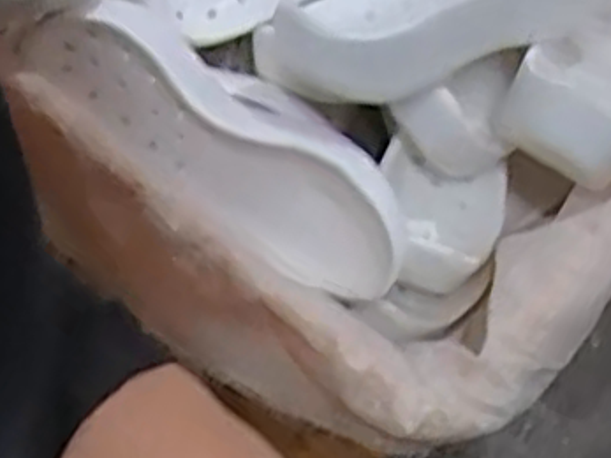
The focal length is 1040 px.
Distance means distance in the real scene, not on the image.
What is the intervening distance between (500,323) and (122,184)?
0.252m

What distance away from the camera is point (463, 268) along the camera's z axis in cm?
72.8

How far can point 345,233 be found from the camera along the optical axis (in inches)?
28.64

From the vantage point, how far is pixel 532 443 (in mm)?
1062

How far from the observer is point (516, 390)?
627 millimetres

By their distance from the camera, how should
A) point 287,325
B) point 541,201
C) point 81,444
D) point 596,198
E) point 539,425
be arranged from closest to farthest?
point 81,444 → point 287,325 → point 596,198 → point 541,201 → point 539,425

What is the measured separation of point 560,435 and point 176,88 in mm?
599

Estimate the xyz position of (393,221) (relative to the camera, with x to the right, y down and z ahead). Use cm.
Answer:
(5.9, -0.5, 71.3)

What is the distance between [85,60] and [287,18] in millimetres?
144

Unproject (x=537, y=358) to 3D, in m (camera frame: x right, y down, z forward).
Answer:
(0.140, 0.079, 0.644)

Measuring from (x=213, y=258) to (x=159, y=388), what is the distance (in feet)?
0.962

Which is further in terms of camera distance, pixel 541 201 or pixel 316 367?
pixel 541 201

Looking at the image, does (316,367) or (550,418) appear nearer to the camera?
(316,367)

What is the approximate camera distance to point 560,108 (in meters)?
0.714

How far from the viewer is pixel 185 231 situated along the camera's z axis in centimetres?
64.2

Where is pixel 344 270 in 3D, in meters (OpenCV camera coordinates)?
(0.027, 0.029, 0.735)

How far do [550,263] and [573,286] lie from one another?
20 millimetres

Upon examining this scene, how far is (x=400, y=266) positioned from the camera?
2.387 ft

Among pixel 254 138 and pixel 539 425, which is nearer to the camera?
pixel 254 138

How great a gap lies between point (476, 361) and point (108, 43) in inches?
12.28

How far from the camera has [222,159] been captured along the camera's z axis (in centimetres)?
71.6

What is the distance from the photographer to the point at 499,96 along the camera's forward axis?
0.731 meters

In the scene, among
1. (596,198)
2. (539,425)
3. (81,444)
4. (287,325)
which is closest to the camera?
(81,444)
